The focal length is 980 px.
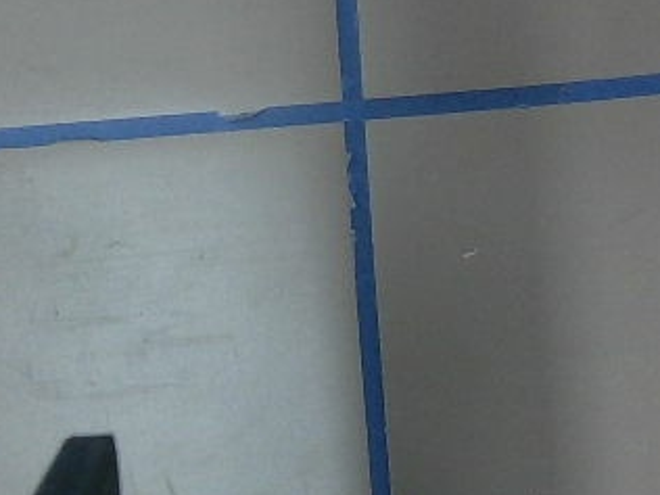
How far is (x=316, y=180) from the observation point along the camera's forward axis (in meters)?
0.463

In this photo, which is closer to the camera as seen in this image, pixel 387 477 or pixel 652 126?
pixel 652 126

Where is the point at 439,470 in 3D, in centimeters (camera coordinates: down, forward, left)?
(11.2, 49.2, -5.5)

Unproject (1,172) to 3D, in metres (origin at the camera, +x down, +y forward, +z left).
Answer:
(-0.036, 0.462, 0.155)

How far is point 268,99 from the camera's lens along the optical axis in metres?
0.456

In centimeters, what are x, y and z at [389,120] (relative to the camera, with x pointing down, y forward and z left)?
(-6.0, 45.8, -2.8)

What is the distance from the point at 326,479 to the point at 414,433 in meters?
0.050

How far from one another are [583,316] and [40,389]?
26.8 cm

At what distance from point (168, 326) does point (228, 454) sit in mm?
71

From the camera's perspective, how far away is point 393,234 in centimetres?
46.9

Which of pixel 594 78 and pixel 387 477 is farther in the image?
pixel 387 477

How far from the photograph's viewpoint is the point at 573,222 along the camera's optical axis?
468mm

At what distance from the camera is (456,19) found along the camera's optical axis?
1.475 feet

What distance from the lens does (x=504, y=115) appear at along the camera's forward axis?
18.04 inches

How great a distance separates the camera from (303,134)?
0.459m

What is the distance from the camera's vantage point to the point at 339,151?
0.461 meters

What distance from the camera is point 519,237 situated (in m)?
0.469

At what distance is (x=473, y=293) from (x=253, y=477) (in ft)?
0.468

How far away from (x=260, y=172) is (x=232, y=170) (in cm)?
1.3

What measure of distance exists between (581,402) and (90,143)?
26.9cm
